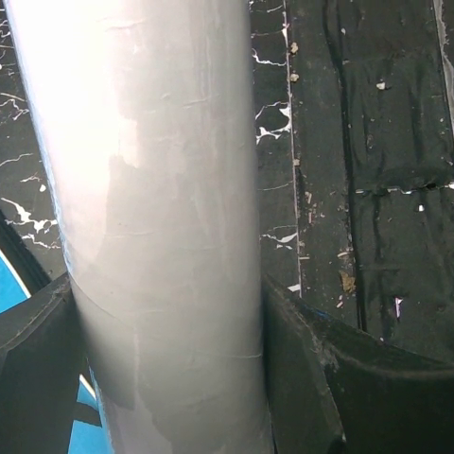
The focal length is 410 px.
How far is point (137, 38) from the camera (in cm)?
8.1
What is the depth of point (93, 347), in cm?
11.2
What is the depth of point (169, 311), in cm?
9.9
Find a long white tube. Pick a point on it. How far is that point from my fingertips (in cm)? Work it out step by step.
Where the fingertips would meet: pixel (172, 279), depth ≈ 14.9 cm
Long white tube: pixel (134, 65), depth ≈ 8.3 cm
Forward = object depth − fingertip depth = 8.3 − 14.9 = -6.6 cm
Right of the fingertips ≈ -0.7 cm
Down from the fingertips ≈ -5.1 cm
Straight-line distance = √(forward² + right² + down²) = √((-6.6)² + (-0.7)² + (-5.1)²) = 8.4 cm
